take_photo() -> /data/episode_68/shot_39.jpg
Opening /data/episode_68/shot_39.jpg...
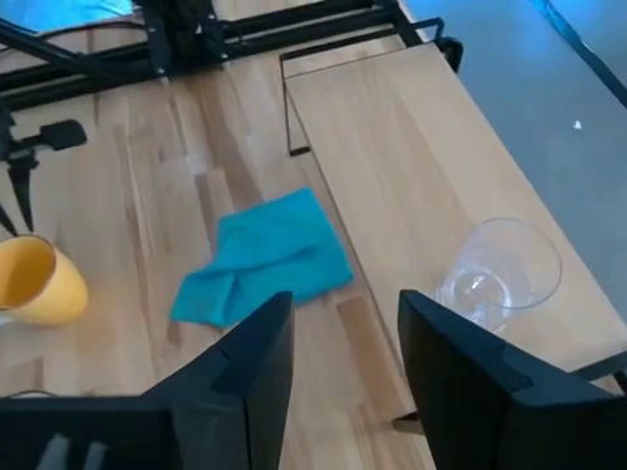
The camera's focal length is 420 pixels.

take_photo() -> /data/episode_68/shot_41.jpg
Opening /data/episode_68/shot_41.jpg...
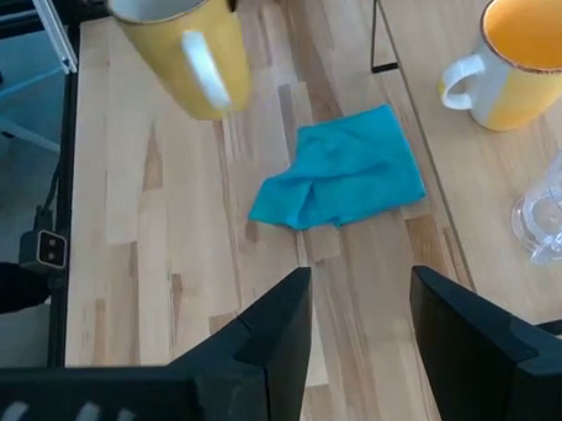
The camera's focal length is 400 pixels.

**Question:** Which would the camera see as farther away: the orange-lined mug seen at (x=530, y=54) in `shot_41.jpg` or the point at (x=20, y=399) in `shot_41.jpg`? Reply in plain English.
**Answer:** The orange-lined mug seen at (x=530, y=54) in `shot_41.jpg`, I'd say.

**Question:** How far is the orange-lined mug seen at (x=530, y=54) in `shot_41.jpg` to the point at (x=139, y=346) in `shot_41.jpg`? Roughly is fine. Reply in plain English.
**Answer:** About 0.52m apart.

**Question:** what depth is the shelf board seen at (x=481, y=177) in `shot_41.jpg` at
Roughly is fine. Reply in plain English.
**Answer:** It's about 0.36m away.

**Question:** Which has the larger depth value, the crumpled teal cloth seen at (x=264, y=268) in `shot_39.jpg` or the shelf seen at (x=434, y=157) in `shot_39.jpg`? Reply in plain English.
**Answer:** The crumpled teal cloth is more distant.

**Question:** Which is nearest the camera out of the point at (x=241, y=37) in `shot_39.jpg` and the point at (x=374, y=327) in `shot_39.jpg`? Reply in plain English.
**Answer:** The nearer one is the point at (x=374, y=327) in `shot_39.jpg`.

